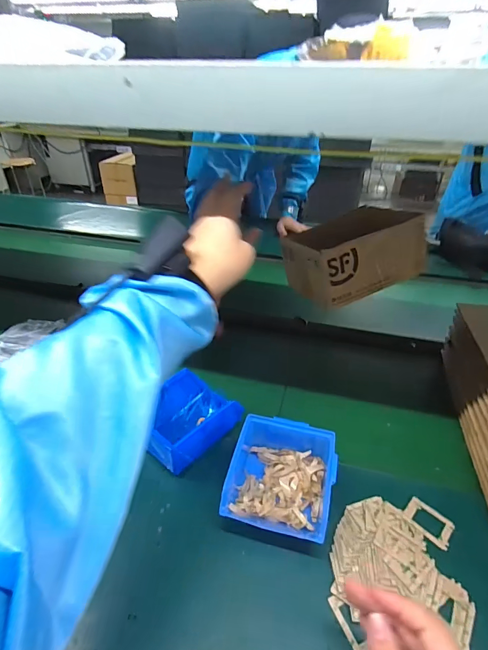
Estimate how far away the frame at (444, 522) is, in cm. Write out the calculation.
Endpoints: (406, 505), (450, 539)
True span ~ 6.9 cm
Span in the image = sqrt((450 - 406)**2 + (539 - 505)**2) = 56 px
Focal length ~ 370 px
Distance from the camera = focal length * true span / span in the image = 370 * 6.9 / 56 = 45.6 cm
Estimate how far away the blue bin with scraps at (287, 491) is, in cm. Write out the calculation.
Endpoints: (298, 422), (269, 531)
True span ~ 14.4 cm
Span in the image = sqrt((298 - 269)**2 + (531 - 422)**2) = 113 px
Distance from the camera = focal length * true span / span in the image = 370 * 14.4 / 113 = 47.2 cm
